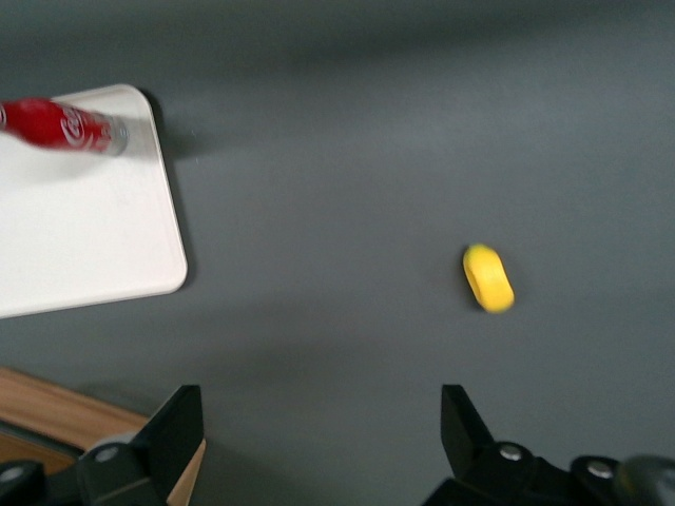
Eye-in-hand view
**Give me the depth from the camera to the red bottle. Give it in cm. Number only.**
39.2

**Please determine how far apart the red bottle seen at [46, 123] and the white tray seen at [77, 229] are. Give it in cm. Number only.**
18.0

